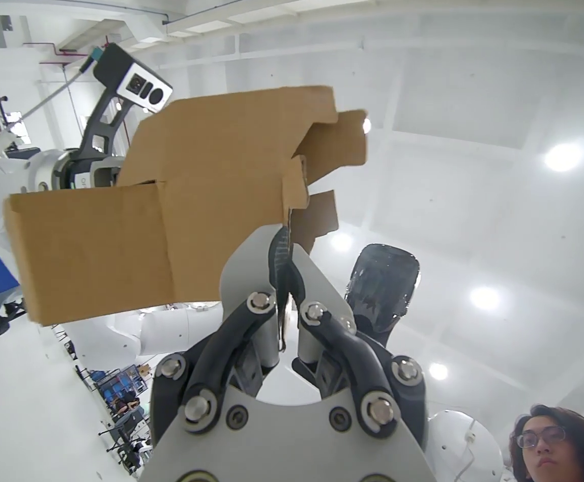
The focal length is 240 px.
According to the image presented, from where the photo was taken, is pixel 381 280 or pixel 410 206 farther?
pixel 410 206

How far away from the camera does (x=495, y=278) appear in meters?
3.14

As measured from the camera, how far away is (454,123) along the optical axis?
300.5 centimetres

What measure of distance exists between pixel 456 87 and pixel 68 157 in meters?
3.87

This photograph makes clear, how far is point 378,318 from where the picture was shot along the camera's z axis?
0.56m

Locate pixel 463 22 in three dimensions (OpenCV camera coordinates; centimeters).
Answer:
(194.8, -248.7, 262.7)

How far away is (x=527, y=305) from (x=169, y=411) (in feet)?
13.99

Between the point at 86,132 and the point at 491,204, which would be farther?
the point at 491,204

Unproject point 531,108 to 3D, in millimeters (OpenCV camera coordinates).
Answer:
(2568, -1425, 2474)

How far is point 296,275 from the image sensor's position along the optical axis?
0.11 metres

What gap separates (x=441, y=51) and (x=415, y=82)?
413 millimetres

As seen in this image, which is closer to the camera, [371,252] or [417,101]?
[371,252]

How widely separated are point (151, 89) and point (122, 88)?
0.03 meters

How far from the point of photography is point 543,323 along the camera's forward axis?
288.2 cm

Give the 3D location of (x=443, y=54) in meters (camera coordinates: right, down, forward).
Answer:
(1.827, -2.249, 2.856)

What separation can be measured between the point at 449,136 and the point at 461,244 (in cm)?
143.4

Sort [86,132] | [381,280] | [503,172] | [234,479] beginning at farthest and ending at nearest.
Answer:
[503,172] → [381,280] → [86,132] → [234,479]

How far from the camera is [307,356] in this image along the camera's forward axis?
90mm

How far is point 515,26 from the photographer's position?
7.632ft

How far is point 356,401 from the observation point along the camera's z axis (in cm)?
6.3

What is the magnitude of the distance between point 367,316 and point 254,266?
1.750 feet

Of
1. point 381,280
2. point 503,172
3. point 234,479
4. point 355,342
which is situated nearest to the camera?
point 234,479

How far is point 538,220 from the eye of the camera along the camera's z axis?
8.814 feet
